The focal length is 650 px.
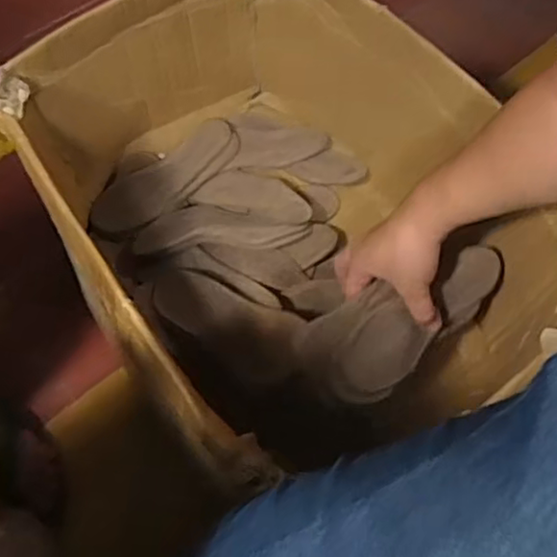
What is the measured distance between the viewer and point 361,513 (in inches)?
11.26

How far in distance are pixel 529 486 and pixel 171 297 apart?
58.8 centimetres

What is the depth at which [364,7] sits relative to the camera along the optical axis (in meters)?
0.730

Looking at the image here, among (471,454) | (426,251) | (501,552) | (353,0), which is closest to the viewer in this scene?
(501,552)

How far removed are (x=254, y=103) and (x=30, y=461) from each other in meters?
0.616

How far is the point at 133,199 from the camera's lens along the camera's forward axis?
36.05 inches

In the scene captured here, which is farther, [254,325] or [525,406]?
[254,325]

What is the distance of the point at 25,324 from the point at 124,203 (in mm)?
213

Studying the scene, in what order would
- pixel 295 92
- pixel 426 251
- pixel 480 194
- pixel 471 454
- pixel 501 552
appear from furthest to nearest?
pixel 295 92 > pixel 426 251 > pixel 480 194 > pixel 471 454 > pixel 501 552

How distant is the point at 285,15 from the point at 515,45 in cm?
57.4

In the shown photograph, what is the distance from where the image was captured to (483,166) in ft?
1.767

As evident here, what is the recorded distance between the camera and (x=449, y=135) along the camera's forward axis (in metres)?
0.788

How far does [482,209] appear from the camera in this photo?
0.600 meters

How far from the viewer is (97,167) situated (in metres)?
0.929

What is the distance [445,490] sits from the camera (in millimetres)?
291

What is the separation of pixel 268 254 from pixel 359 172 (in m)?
0.196

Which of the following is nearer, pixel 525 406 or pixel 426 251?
pixel 525 406

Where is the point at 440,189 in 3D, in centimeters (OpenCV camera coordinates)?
(14.7, -8.2, 60.0)

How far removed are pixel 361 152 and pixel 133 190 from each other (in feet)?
1.110

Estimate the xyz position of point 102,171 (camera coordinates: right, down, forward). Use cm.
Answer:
(-26.3, -16.0, 94.5)

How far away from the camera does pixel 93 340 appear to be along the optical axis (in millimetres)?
873

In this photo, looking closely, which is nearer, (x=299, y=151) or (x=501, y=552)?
(x=501, y=552)

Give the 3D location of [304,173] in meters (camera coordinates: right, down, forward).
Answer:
(0.039, -0.160, 0.974)
